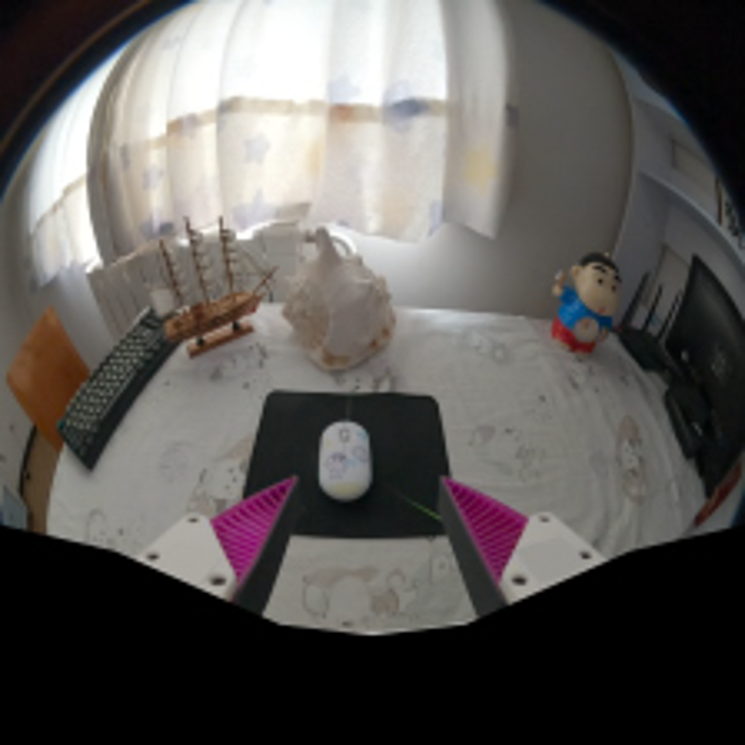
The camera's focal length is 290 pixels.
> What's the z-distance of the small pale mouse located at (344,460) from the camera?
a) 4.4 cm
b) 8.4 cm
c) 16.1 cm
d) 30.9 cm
d
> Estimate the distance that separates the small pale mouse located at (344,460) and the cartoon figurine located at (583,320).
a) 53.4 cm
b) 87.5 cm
a
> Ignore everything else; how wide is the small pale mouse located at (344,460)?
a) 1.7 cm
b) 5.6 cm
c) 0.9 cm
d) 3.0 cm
b
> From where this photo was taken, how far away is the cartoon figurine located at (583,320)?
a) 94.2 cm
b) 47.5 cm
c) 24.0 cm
b
